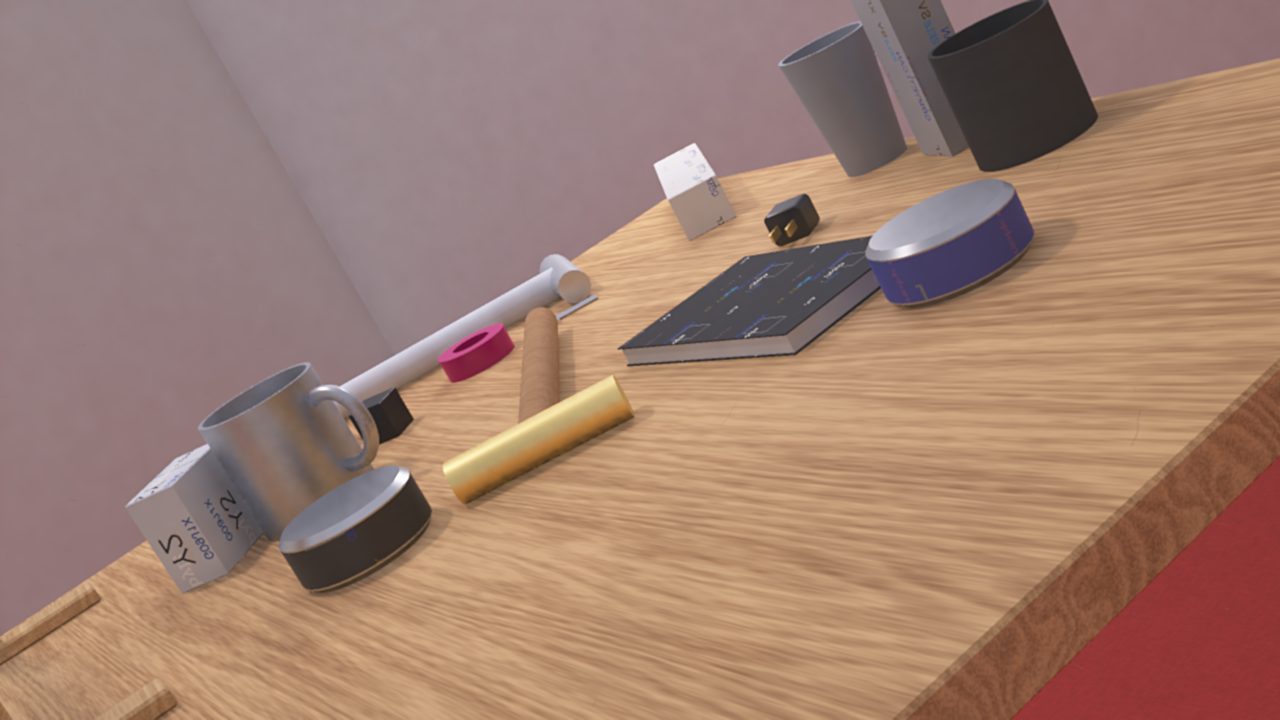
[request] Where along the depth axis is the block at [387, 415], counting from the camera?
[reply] 1118 mm.
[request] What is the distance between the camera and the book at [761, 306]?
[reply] 909 mm.
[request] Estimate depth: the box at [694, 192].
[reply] 1228 mm.
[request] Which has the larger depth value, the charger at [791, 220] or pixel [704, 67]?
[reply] Pixel [704, 67].
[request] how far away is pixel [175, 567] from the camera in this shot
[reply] 1013 mm.
